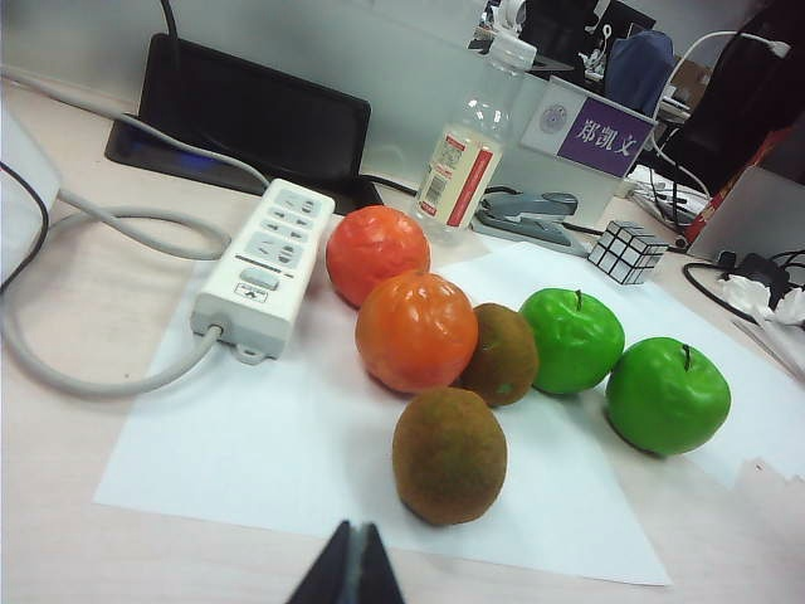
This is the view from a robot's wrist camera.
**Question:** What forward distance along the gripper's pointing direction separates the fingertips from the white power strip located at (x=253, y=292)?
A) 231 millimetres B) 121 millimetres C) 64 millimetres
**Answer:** A

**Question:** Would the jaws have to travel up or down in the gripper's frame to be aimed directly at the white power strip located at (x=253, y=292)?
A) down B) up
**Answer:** A

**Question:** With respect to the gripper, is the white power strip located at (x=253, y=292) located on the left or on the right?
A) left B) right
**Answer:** A

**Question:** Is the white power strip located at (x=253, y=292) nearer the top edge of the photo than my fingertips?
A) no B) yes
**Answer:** B

